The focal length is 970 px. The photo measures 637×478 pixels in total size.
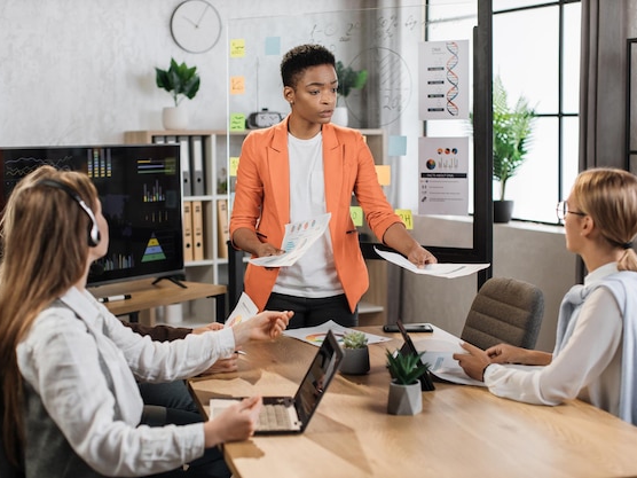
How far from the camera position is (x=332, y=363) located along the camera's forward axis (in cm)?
216

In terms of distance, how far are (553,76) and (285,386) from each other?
335 cm

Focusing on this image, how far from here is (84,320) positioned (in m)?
2.03

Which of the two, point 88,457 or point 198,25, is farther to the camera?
point 198,25

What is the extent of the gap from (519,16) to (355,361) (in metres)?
3.44

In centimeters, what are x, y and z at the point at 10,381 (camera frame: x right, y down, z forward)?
(-64, 30, 203)

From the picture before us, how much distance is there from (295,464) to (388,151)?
284 cm

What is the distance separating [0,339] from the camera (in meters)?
2.02

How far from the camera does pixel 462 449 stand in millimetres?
2037

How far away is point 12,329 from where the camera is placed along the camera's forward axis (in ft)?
6.55

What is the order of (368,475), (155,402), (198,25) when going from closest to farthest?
1. (368,475)
2. (155,402)
3. (198,25)

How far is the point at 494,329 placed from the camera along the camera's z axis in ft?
11.0

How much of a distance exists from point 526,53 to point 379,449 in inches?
155

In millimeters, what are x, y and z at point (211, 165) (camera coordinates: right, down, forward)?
(-630, -431, 5688)

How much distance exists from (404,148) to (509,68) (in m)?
1.35

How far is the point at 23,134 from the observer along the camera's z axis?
547 centimetres

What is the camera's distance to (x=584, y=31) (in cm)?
471

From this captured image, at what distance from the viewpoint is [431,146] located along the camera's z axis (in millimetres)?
4520

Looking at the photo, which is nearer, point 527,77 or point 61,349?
point 61,349

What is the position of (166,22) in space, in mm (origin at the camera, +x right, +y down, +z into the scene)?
(-915, -1306, 5831)

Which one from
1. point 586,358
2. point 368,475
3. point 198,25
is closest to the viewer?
point 368,475

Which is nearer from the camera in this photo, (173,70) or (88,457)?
(88,457)

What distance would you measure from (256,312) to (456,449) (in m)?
0.98
